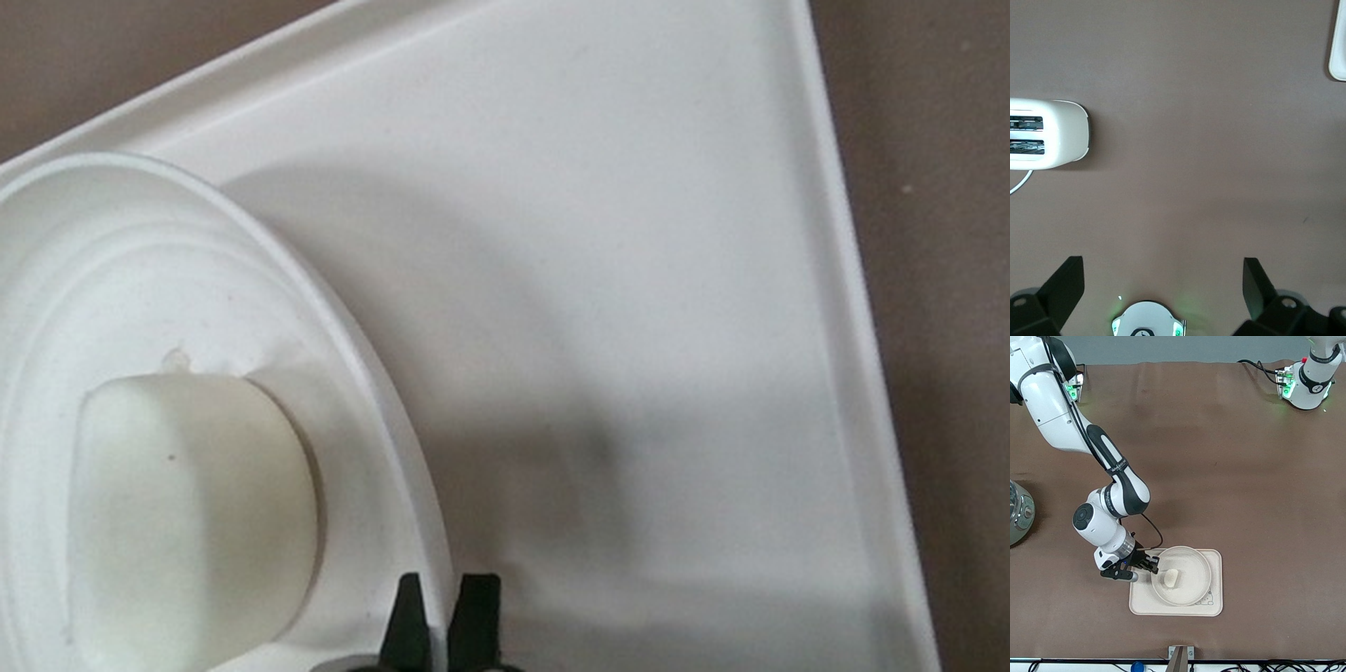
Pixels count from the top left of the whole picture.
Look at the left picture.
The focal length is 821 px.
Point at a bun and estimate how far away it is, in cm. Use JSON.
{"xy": [186, 524], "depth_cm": 16.7}
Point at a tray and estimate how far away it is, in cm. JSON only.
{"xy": [668, 343], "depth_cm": 15.7}
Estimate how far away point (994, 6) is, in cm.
13.7
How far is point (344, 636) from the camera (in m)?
0.182
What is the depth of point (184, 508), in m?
0.168
